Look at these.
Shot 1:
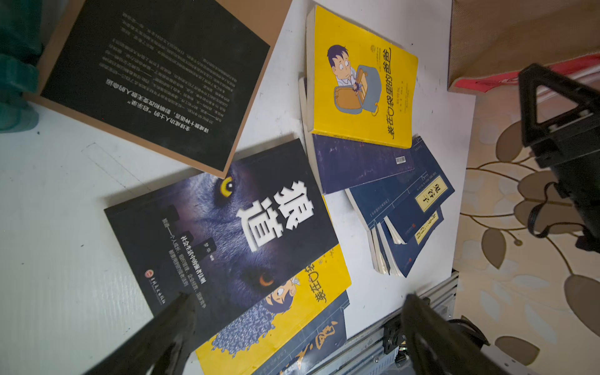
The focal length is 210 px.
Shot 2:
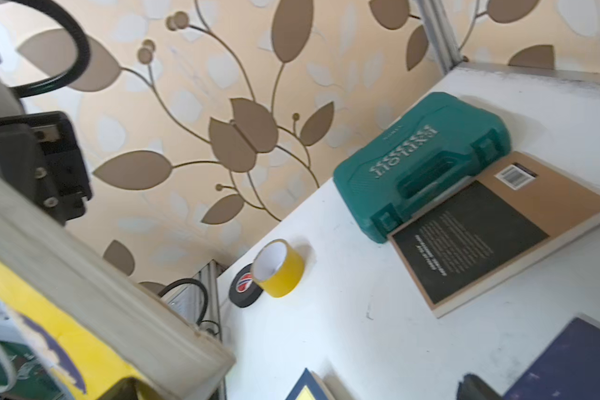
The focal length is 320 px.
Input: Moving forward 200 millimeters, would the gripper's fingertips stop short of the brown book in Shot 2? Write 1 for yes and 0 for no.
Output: 1
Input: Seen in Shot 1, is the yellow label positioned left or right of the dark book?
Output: Right
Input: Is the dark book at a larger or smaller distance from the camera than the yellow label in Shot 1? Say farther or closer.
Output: Closer
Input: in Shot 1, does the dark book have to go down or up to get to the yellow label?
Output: Down
